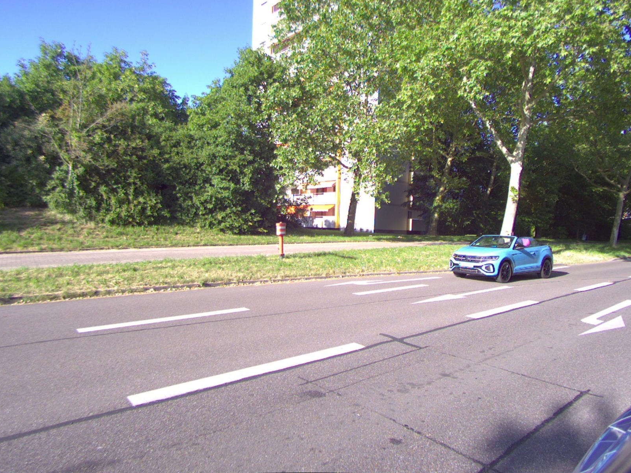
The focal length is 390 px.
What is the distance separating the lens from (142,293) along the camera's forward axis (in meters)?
8.81

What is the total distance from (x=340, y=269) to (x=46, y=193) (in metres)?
14.0

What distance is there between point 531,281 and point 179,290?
1045 cm

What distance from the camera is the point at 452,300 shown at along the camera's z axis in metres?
8.77

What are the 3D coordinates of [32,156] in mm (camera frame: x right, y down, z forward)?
(-12725, -3464, 17263)

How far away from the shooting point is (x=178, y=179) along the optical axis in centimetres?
1999

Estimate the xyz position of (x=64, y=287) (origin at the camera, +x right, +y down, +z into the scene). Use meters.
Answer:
(-5.41, 1.06, 8.34)

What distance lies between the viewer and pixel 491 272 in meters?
12.5

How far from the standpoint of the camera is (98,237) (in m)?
15.8

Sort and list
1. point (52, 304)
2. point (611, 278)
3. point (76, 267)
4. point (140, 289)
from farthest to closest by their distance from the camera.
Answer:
point (611, 278) → point (76, 267) → point (140, 289) → point (52, 304)

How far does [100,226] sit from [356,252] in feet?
36.6

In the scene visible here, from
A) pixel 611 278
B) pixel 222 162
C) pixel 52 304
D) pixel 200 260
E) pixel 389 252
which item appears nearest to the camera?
pixel 52 304

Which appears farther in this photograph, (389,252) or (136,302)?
(389,252)

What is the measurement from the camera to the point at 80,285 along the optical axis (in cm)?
869

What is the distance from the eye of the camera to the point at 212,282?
33.6 ft

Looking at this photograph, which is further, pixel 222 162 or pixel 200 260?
pixel 222 162

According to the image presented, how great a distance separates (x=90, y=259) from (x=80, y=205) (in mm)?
6528

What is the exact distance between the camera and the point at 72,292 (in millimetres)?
8266

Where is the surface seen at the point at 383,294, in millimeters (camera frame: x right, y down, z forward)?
(1606, 1338, 9407)

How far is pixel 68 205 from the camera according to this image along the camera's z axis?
55.4 ft

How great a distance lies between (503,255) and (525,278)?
170 cm

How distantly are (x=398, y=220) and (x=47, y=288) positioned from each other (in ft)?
136

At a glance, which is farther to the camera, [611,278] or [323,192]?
[323,192]
